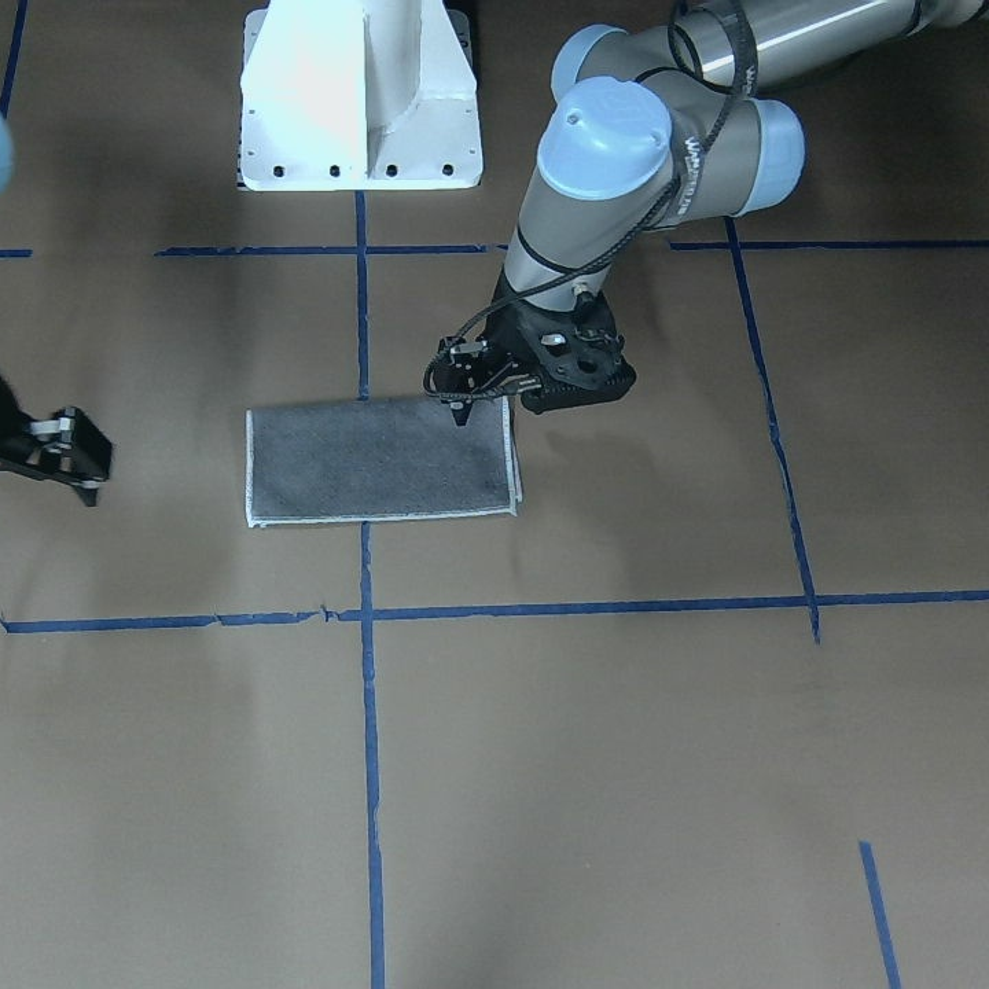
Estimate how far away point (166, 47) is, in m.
1.105
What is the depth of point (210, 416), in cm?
91.3
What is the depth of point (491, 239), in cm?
100.8
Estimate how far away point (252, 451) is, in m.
0.884
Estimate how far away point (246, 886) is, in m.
0.743
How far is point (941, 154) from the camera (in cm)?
108.2
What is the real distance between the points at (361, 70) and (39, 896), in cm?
80.2
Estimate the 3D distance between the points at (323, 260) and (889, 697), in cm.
68.1
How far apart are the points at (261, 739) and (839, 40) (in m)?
0.735
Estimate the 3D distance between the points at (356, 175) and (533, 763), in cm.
62.9
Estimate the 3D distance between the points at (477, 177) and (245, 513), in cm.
45.6
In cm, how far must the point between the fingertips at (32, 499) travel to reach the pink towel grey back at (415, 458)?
34.0
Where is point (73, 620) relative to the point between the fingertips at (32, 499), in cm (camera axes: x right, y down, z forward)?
-1.3, 10.4, 11.4
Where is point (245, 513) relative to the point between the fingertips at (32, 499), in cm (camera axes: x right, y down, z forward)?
12.6, 1.2, 16.3
